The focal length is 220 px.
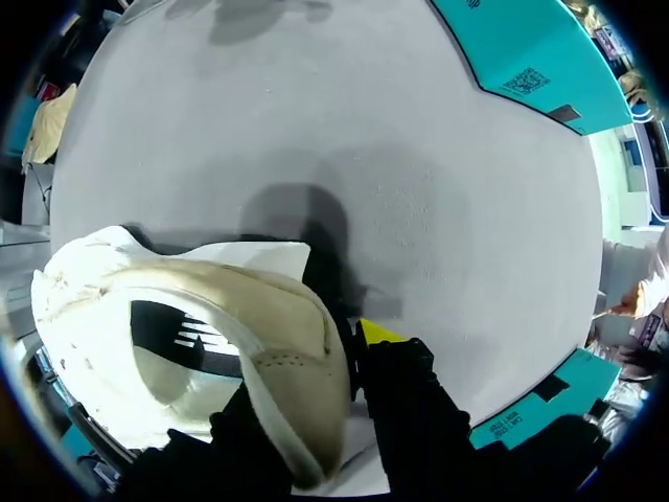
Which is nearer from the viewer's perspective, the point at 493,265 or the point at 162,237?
the point at 162,237

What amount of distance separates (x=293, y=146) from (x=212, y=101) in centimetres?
8.5

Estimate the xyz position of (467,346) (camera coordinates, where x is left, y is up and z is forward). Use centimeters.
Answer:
(-11.6, -9.5, 15.8)

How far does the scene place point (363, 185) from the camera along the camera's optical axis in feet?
0.47

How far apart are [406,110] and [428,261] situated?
11.5 centimetres

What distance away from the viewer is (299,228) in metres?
0.14

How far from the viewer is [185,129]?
0.423 feet

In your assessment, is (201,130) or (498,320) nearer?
(201,130)

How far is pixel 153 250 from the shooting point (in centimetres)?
13.2

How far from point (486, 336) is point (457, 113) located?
0.20 metres

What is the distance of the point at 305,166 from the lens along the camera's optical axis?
13.9 centimetres

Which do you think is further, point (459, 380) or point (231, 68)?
point (459, 380)

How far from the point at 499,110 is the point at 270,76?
21.4 centimetres

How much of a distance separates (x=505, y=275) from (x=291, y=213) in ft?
0.62

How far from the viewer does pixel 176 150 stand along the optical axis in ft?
0.42

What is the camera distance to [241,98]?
13.2cm

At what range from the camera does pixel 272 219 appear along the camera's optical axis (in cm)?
14.0

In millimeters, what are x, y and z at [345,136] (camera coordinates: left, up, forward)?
(-4, 71, 140)

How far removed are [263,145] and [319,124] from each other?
1.60 inches

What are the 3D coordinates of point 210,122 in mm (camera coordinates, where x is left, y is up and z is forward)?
(98, 90, 131)

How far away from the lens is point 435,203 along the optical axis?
148mm
